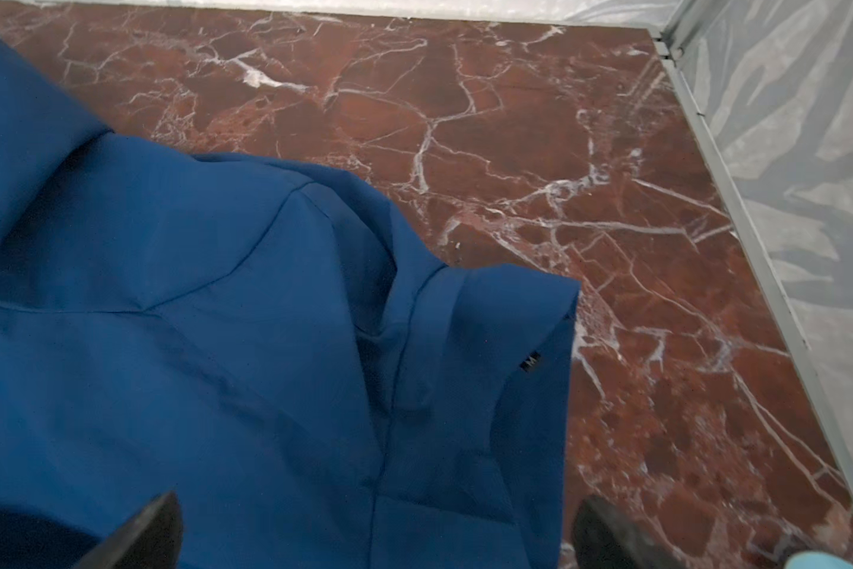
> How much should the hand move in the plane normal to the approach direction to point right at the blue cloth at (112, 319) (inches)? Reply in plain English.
To center the blue cloth at (112, 319) on the tool axis, the gripper moves 5.2 inches left and 0.8 inches down.
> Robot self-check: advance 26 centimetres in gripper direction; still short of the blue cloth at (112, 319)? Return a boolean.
False
